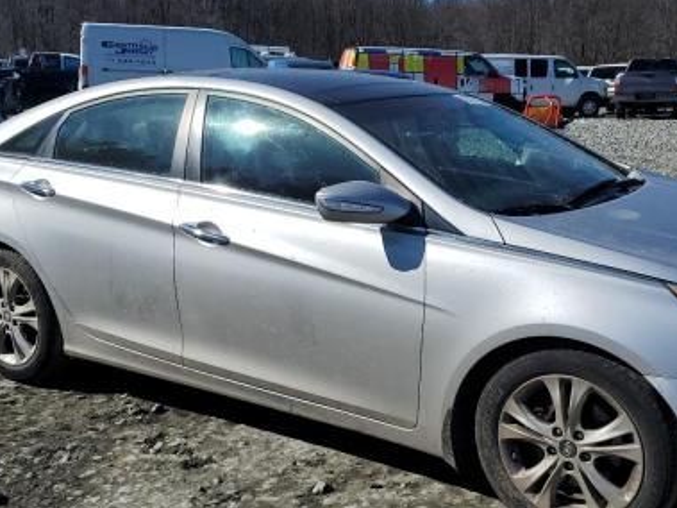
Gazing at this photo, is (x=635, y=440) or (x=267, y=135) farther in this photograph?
(x=267, y=135)

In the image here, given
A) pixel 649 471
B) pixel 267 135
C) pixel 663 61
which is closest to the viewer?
pixel 649 471

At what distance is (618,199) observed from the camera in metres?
3.55

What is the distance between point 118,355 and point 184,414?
411mm

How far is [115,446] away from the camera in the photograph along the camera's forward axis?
3.82m

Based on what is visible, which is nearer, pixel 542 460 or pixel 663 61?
pixel 542 460

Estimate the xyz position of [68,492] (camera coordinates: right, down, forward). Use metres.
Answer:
(-1.03, 0.92, 3.43)

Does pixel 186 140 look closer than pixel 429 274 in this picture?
No

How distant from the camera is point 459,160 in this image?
3.53m

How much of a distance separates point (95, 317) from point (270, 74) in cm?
136

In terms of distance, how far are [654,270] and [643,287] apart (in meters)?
0.09

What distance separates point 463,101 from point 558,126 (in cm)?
1601

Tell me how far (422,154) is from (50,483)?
6.38 ft

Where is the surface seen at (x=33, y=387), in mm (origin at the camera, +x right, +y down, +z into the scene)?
(-1516, 666, 4483)

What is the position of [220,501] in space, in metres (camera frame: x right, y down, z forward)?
(-0.44, 0.93, 3.32)

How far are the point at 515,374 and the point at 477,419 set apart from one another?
0.23 m

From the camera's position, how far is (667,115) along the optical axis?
31.2 meters

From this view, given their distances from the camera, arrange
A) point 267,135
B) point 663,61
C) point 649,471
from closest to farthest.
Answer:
point 649,471 < point 267,135 < point 663,61

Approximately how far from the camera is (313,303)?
130 inches

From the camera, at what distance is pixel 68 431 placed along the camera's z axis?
3.97 m

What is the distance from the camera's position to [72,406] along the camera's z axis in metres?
4.24

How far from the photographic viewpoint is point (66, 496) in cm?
341

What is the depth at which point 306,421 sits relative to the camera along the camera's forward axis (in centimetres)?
400
